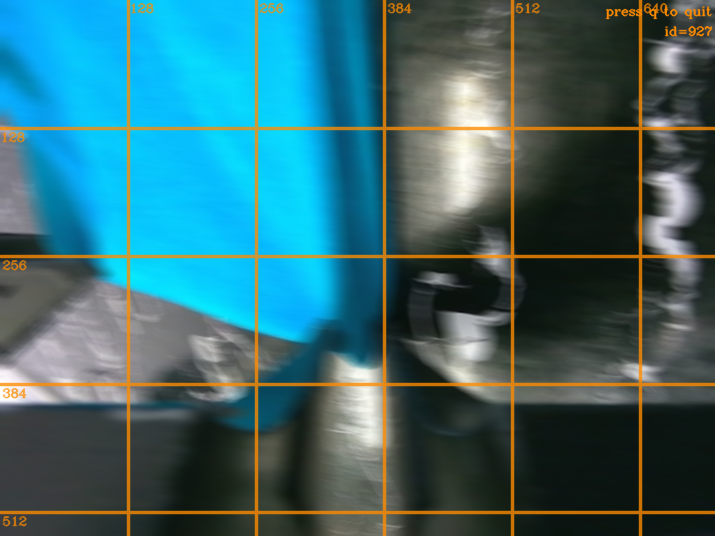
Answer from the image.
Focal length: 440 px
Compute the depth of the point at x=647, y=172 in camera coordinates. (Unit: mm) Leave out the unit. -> 89
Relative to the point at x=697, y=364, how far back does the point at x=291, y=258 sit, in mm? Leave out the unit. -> 43
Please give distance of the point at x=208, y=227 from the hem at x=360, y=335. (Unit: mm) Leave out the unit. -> 70
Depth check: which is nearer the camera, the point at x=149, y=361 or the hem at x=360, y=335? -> hem at x=360, y=335
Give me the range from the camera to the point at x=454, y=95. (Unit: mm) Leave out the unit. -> 104
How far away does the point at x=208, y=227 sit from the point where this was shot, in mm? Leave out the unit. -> 160
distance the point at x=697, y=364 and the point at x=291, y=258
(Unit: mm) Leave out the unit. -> 112
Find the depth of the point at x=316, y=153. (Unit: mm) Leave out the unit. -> 117
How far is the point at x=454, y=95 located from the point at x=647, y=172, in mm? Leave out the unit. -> 45
